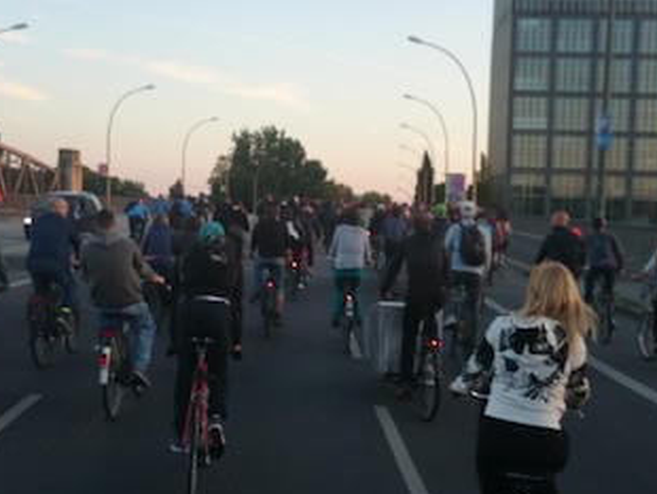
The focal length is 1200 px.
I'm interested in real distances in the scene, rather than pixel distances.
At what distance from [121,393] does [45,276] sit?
95.3 inches

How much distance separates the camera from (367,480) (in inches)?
310

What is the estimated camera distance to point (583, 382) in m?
4.85

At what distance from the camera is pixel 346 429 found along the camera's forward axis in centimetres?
968

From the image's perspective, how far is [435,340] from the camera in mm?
10494

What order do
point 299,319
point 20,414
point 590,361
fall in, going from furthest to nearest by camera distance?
point 299,319 > point 590,361 > point 20,414

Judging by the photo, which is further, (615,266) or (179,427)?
(615,266)

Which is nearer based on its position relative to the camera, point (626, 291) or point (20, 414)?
point (20, 414)

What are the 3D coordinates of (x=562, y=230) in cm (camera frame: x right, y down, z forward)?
(282, -20, 1441)

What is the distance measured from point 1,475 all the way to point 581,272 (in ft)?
32.0

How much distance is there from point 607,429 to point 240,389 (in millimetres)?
3555

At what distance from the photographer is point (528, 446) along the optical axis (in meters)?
4.60

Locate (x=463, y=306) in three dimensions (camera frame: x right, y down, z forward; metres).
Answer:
(1.53, 0.68, 13.65)

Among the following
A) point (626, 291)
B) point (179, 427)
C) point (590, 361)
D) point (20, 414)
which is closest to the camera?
point (179, 427)

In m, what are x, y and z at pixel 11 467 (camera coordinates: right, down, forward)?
(-2.08, 1.45, 7.97)

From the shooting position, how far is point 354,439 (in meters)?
9.24

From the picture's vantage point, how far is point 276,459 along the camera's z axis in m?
8.48

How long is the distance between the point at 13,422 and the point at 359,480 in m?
3.14

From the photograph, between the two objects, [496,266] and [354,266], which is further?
[496,266]

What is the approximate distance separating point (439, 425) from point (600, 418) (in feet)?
5.38

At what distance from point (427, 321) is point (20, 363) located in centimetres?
479

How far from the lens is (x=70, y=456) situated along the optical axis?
836cm

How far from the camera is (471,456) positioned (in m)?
8.76
